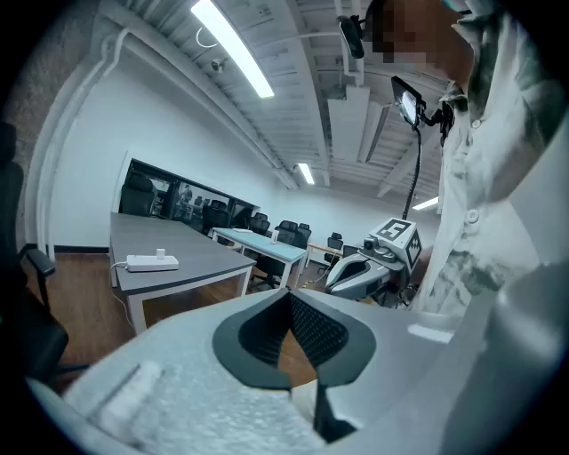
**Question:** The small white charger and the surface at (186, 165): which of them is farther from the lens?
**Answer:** Probably the surface at (186, 165).

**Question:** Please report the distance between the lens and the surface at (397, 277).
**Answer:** Approximately 191 mm.

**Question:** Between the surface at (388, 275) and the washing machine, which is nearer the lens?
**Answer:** I can't find the washing machine in this picture.

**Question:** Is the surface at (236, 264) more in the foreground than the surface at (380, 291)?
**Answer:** no

